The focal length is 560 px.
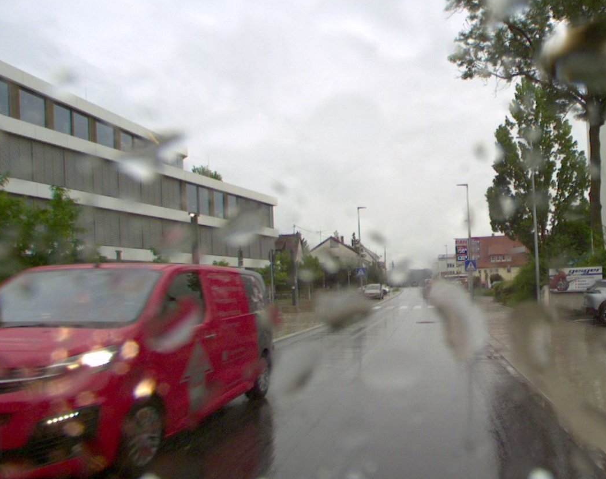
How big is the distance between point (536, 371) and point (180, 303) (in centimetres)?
644

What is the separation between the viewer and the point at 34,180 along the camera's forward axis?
47439mm

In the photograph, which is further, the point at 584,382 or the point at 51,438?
the point at 584,382

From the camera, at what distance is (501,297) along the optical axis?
4054cm

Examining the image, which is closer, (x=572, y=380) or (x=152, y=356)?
(x=152, y=356)

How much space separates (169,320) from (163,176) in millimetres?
55699

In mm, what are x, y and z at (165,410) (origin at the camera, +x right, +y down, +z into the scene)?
(-1178, 1528, 5345)

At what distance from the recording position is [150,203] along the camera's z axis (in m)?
57.7

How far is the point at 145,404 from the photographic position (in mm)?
5088

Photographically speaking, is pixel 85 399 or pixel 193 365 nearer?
pixel 85 399

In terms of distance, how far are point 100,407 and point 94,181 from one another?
164 feet

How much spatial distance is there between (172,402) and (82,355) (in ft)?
2.93

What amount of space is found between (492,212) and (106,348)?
3332cm

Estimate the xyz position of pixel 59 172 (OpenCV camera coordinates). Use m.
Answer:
(-17.85, -4.84, 49.06)

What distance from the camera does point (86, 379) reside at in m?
4.87

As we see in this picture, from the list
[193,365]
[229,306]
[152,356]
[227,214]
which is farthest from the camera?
[227,214]

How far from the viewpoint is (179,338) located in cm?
568

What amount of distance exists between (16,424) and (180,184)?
192 feet

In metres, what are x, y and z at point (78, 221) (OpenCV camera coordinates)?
(-8.44, -0.58, 24.85)

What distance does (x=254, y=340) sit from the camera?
7.75m

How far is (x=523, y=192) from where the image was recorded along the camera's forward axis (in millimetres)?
37377

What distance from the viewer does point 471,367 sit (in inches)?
1329

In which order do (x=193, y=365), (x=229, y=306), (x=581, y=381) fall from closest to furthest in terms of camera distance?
(x=193, y=365) < (x=229, y=306) < (x=581, y=381)
